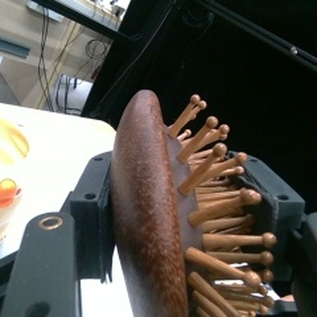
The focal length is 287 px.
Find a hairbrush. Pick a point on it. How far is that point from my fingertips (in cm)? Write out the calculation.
Where the fingertips would meet: pixel (169, 175), depth ≈ 11.2 cm
Hairbrush: pixel (147, 204), depth ≈ 7.1 cm
Ahead = object depth - fingertip depth = 7.1 - 11.2 = -4.1 cm
Right of the fingertips ≈ -0.9 cm
Down from the fingertips ≈ 0.5 cm
Total distance = sqrt(ahead^2 + right^2 + down^2) = sqrt((-4.1)^2 + (-0.9)^2 + 0.5^2) = 4.2 cm
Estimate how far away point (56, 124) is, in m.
0.532
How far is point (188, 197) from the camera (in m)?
0.092
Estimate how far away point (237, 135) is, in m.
1.319
